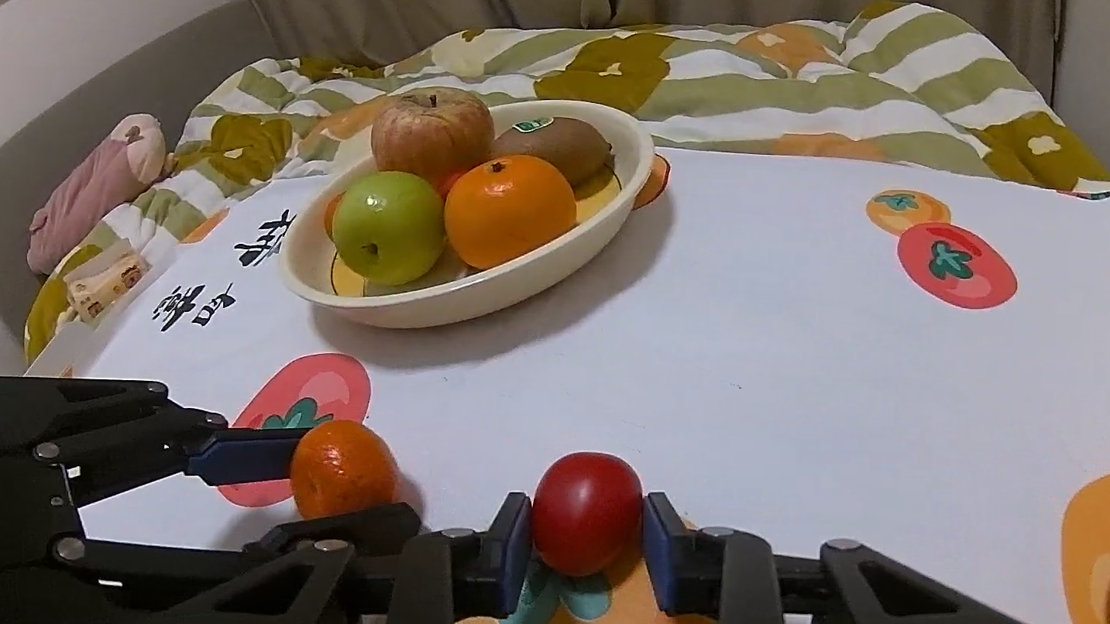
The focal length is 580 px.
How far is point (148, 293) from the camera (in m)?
0.359
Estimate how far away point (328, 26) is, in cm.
135.3
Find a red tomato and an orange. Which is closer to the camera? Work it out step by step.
Red tomato: pixel (587, 500), depth ≈ 13.9 cm
Orange: pixel (510, 206), depth ≈ 23.0 cm
Comparison: 13.9 < 23.0
Closer: red tomato
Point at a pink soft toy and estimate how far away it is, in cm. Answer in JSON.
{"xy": [127, 161], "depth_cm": 82.8}
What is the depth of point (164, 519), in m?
0.204
